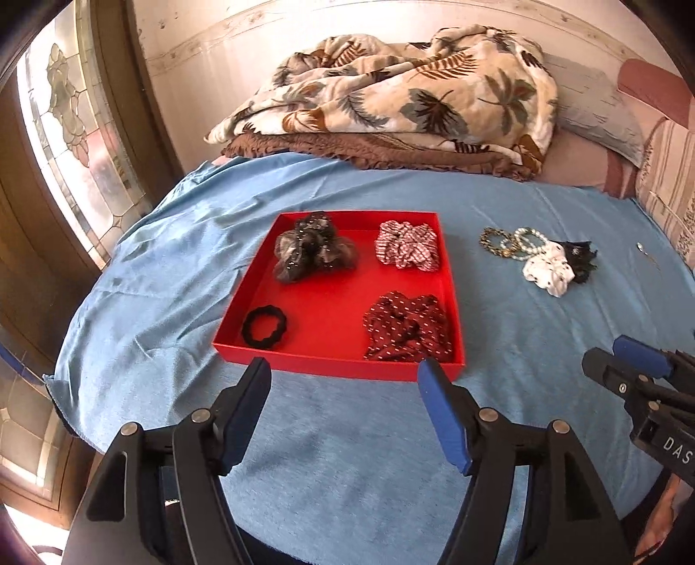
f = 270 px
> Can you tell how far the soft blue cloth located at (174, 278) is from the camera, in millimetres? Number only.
371
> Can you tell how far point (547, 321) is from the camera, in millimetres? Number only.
251
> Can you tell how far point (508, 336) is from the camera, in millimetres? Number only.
248
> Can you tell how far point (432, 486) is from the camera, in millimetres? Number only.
163
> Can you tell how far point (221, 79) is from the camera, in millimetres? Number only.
707
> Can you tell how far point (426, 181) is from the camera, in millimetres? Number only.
495
